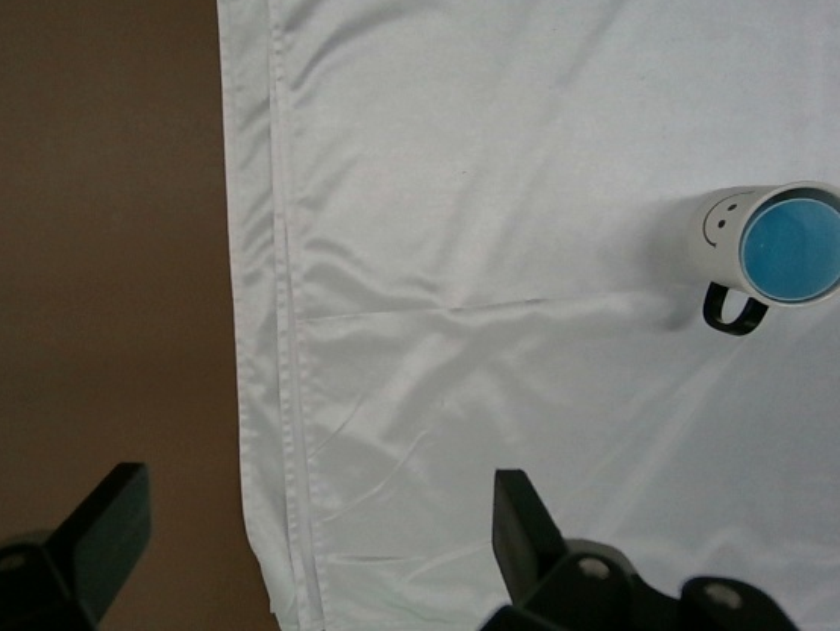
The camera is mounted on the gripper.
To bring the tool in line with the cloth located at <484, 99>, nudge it right.
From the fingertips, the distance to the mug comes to 17 inches.
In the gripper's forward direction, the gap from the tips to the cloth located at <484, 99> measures 14 inches.
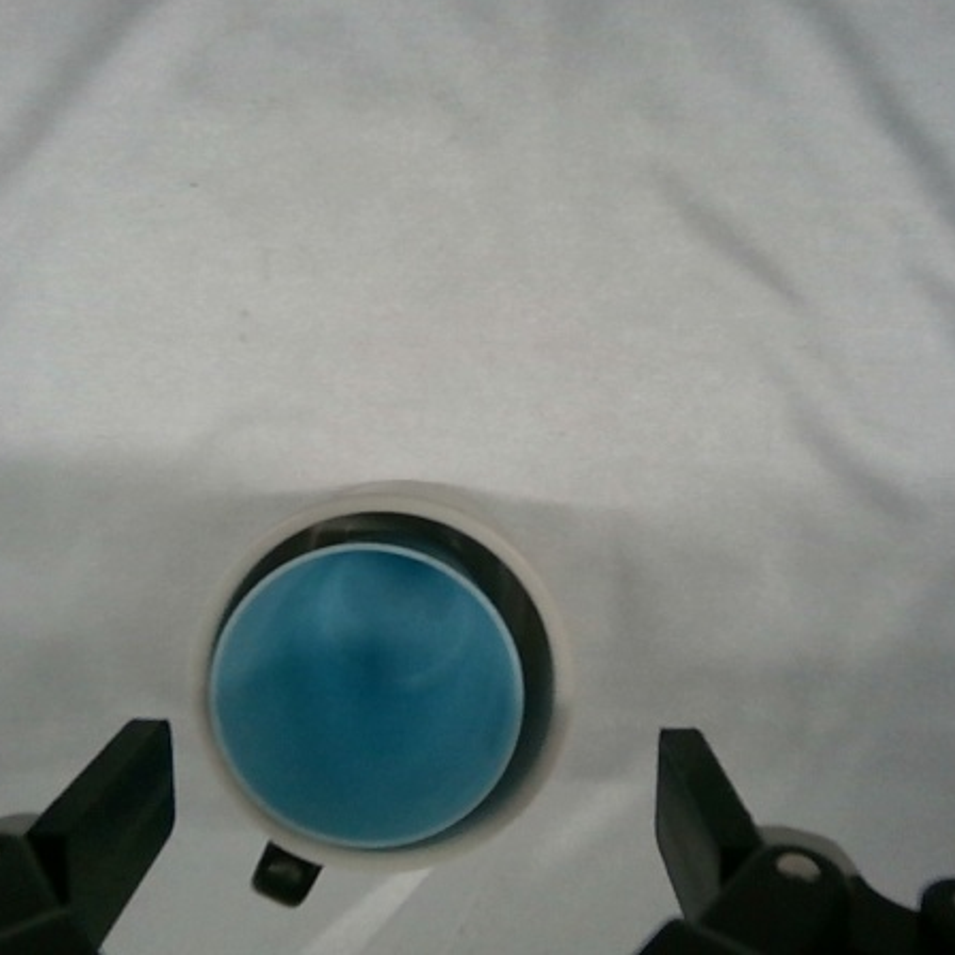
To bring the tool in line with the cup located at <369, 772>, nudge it left.
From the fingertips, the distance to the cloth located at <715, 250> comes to 8 inches.
